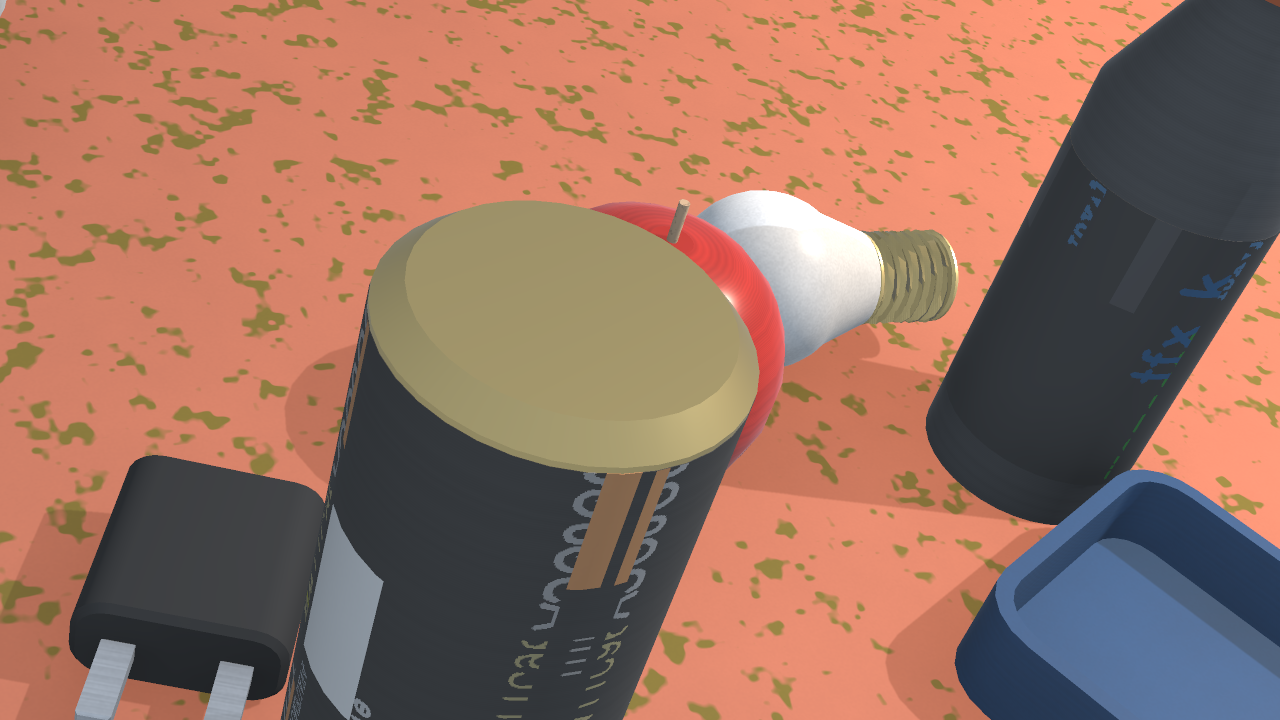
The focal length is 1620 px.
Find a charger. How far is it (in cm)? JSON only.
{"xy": [196, 586], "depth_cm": 30.6}
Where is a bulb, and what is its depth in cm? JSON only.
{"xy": [836, 268], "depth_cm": 41.3}
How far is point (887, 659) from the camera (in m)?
0.368
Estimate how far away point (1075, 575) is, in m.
0.402
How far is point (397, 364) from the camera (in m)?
0.200
